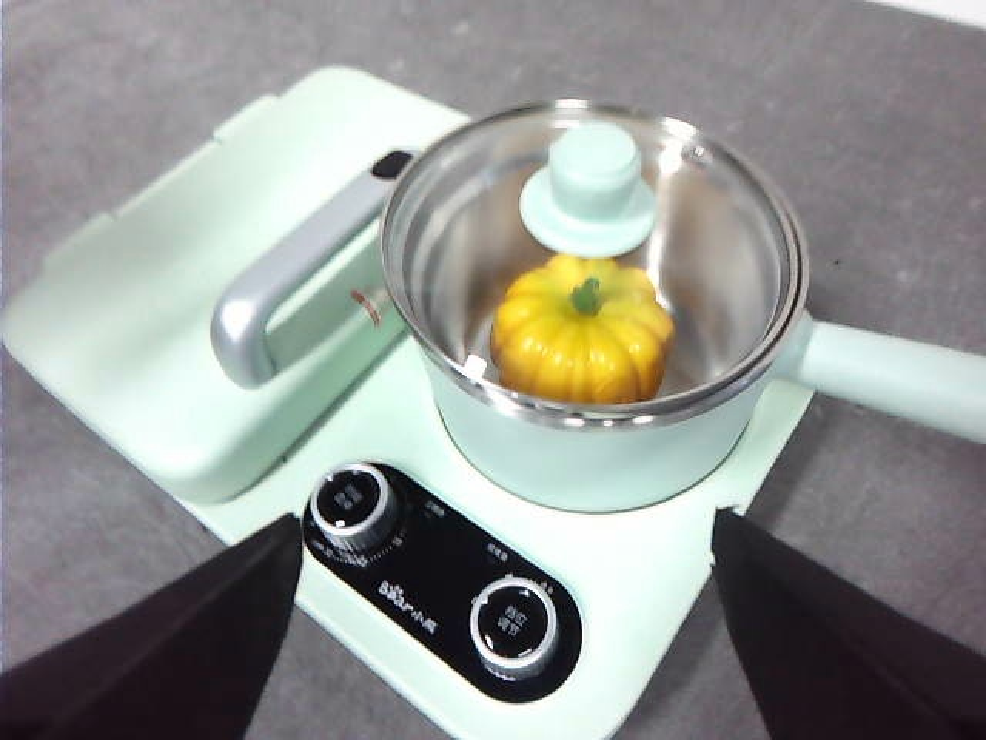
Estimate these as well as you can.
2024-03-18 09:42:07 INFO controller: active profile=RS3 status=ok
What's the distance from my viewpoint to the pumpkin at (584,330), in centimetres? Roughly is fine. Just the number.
29
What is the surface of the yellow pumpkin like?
It is glossy and has rounded ribs running down from the stem.
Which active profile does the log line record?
The active profile recorded is RS3.
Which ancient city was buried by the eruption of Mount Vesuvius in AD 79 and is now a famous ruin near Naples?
Pompeii was buried by that eruption.
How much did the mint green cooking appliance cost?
Can't tell from the photo.
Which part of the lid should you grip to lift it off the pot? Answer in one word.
Knob
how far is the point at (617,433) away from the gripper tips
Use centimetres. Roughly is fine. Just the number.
12
